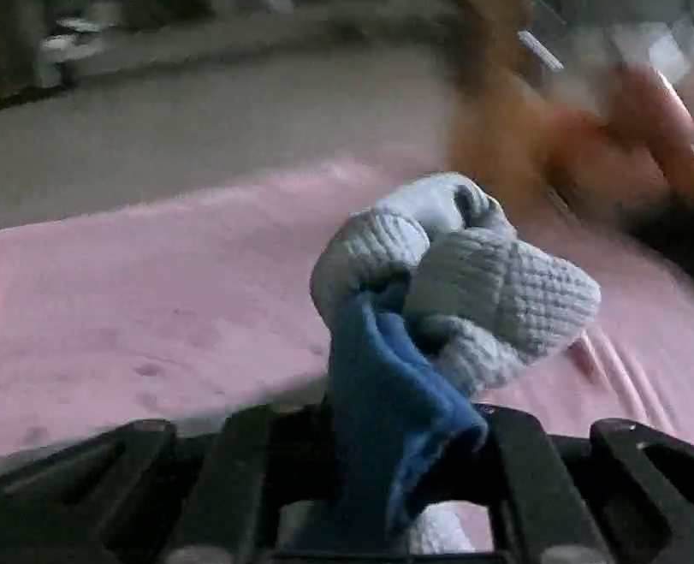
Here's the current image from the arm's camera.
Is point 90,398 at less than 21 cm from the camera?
No.
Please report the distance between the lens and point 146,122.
185.3 cm.
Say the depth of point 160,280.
50.7 cm.
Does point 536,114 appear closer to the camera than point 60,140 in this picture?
Yes.
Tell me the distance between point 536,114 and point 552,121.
4.8 cm.
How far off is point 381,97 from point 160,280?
147.3 cm.
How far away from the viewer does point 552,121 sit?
53.0 cm.
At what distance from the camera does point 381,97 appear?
185.1 cm.
